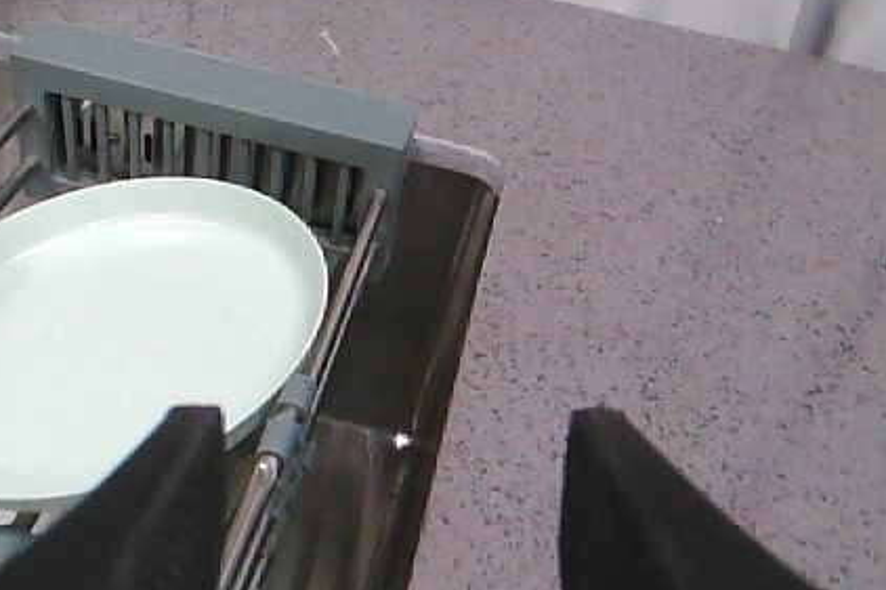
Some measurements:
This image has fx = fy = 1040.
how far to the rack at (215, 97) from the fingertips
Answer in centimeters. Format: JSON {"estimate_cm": 39.0}
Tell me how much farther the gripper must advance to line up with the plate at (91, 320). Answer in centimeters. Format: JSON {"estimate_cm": 30.3}
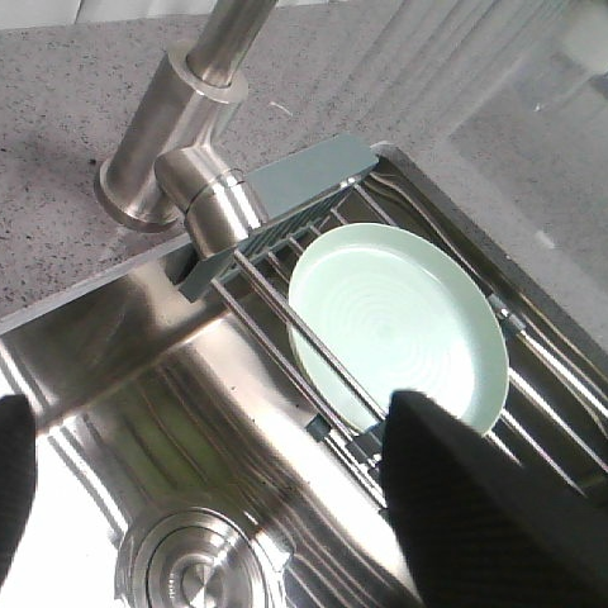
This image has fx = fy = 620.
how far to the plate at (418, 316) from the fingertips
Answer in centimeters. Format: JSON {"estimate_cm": 41.1}
